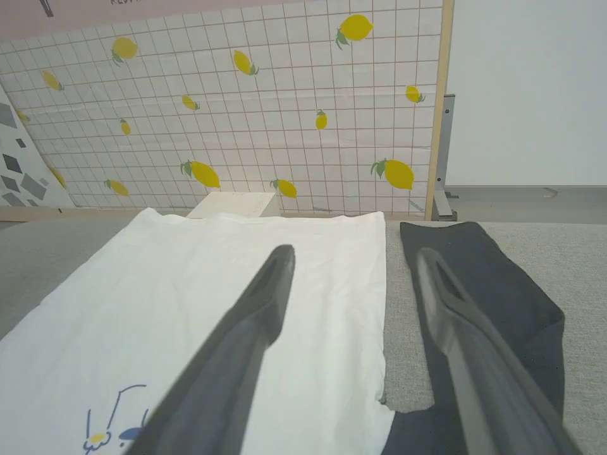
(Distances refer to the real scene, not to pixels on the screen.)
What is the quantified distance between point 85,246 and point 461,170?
97.1cm

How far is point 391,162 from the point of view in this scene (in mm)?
830

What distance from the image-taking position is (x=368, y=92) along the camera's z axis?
0.747m

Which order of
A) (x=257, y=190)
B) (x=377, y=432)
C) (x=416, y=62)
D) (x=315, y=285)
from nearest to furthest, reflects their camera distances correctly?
1. (x=377, y=432)
2. (x=315, y=285)
3. (x=416, y=62)
4. (x=257, y=190)

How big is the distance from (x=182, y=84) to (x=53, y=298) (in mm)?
689

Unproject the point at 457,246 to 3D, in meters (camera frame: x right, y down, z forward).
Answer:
(0.167, 0.021, 0.321)

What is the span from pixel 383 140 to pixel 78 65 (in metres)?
0.862

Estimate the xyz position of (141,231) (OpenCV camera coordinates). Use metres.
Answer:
(-0.214, 0.006, 0.444)

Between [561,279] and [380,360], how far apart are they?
19.6cm

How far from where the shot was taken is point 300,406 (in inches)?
8.20

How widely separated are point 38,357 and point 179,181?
2.749 ft

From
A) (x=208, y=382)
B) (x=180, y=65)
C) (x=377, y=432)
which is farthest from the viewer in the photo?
(x=180, y=65)

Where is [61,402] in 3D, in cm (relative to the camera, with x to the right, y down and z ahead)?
(-17.6, 12.9, 24.4)

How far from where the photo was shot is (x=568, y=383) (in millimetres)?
185

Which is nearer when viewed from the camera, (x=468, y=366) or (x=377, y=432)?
(x=468, y=366)

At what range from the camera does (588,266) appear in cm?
27.2

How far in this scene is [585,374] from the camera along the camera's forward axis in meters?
0.188

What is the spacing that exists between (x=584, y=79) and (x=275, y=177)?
0.893 meters

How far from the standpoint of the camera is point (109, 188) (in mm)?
1159

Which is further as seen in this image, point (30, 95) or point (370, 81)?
point (30, 95)

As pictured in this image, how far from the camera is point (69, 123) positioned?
103.6 centimetres

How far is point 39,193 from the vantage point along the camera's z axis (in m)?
1.263
